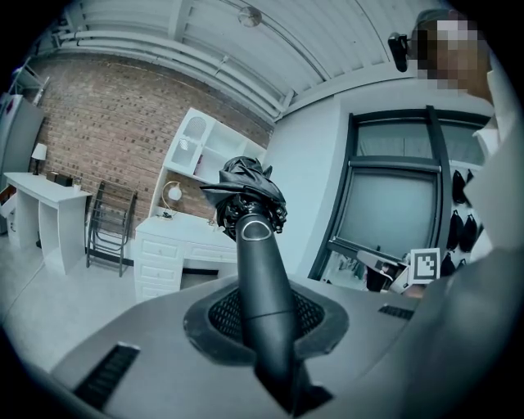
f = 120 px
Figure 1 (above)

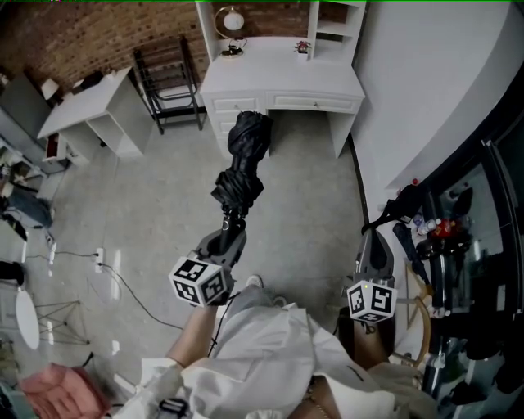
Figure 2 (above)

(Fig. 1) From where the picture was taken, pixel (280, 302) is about 7.1 cm away.
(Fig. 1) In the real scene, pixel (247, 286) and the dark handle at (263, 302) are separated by 1.7 cm, point to point.
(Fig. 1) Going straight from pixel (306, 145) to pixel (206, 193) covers 140.7 cm.
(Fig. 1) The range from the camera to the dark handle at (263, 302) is 7.0 cm.
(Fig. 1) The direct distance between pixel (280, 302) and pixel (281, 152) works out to 172.2 cm.
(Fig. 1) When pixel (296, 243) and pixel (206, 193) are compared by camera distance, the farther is pixel (296, 243).
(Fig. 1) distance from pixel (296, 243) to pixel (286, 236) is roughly 12.8 cm
